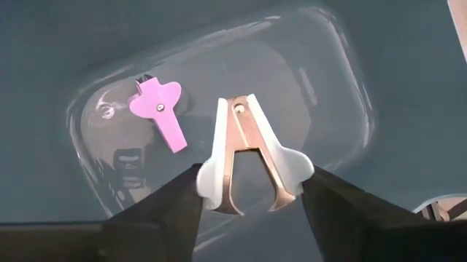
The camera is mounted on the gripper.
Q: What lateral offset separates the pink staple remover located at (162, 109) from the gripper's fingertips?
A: left by 5.4 centimeters
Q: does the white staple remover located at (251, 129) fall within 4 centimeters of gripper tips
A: yep
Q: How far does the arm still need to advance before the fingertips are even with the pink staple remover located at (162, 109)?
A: around 5.0 centimeters
